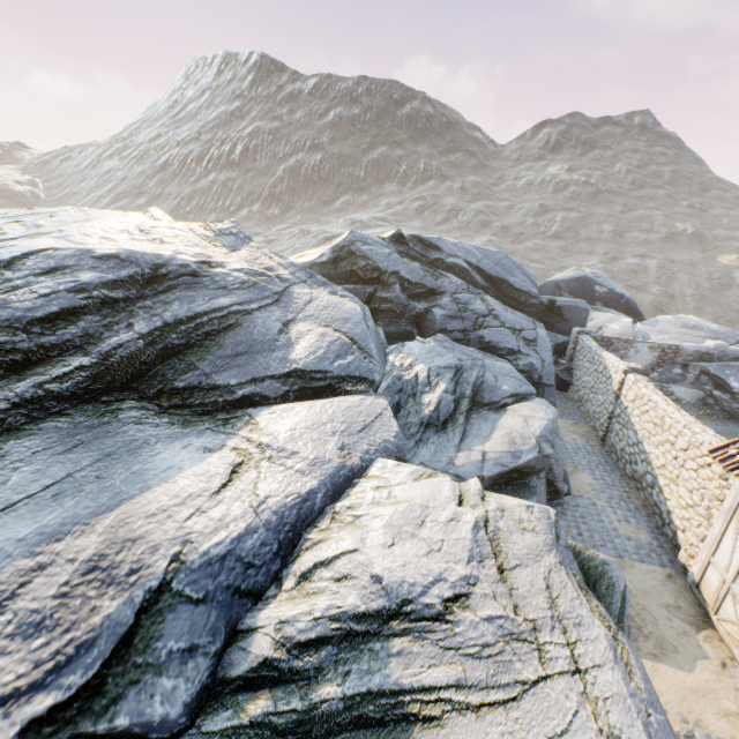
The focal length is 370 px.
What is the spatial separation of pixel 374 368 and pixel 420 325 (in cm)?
770

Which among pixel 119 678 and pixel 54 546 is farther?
pixel 54 546

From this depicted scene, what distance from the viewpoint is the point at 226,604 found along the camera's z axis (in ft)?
15.5

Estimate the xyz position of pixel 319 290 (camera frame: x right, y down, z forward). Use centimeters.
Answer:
(-180, -284, 1325)

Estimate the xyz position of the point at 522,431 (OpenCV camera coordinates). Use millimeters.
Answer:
(4409, 1780, 10648)

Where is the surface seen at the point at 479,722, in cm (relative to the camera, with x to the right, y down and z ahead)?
(108, 345, 361)

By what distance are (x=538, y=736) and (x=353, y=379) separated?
7.30 metres

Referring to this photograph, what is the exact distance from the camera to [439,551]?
499 centimetres

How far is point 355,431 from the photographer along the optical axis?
7746 millimetres

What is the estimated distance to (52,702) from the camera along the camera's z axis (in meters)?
3.46

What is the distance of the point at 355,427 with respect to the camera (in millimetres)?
7852

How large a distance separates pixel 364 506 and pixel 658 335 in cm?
2418

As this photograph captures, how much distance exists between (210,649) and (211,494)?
210cm

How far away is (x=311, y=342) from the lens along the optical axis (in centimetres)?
1058

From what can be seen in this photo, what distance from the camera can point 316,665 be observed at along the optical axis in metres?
4.18

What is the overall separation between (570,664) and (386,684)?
76.9 inches

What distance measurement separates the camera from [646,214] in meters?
70.1

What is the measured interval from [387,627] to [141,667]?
106 inches

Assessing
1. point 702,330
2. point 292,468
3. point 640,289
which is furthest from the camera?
point 640,289

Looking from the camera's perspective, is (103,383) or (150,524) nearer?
(150,524)

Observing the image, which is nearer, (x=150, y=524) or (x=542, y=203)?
(x=150, y=524)

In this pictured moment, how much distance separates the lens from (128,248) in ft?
32.3

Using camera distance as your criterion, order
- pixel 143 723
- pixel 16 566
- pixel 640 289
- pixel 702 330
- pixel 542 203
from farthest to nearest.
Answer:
1. pixel 542 203
2. pixel 640 289
3. pixel 702 330
4. pixel 16 566
5. pixel 143 723
